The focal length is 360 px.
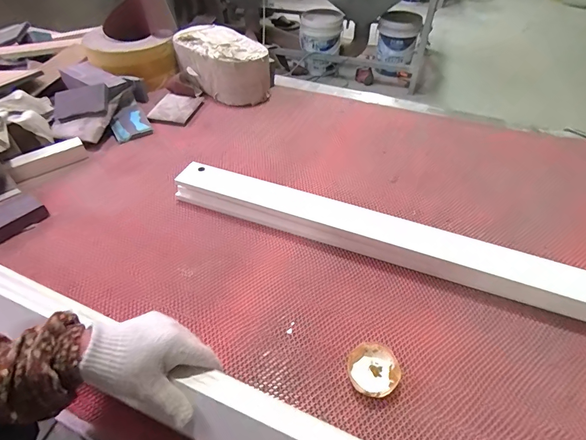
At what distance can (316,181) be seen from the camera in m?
0.73

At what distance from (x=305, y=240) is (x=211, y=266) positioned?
160 millimetres

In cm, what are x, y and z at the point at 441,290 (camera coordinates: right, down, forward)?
(22.5, 10.7, 54.5)

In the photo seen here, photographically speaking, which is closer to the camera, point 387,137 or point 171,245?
point 171,245

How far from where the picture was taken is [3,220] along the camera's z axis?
61.0cm

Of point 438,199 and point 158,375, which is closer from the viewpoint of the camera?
point 158,375

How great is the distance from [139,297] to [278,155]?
0.40 meters

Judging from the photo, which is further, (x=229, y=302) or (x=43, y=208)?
(x=43, y=208)

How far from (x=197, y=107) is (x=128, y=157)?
0.746 ft

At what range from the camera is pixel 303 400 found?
1.460ft

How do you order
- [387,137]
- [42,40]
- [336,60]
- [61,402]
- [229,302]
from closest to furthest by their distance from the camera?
1. [61,402]
2. [229,302]
3. [387,137]
4. [42,40]
5. [336,60]

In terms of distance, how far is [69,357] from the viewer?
0.35 m

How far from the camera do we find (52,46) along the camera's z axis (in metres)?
1.00

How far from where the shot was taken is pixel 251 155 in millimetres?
778

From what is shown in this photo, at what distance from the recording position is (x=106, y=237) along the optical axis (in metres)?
0.62

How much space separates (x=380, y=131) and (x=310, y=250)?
0.38m

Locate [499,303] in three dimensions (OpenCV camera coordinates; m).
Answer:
(0.303, 0.122, 0.528)

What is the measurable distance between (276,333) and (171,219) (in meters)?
0.29

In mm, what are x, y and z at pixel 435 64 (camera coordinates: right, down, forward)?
(1008, -1100, 2548)

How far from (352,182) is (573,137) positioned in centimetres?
52.2

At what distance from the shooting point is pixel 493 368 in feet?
1.56

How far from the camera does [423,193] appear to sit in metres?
0.69

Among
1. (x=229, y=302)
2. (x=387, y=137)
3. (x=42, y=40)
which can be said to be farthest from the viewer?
(x=42, y=40)
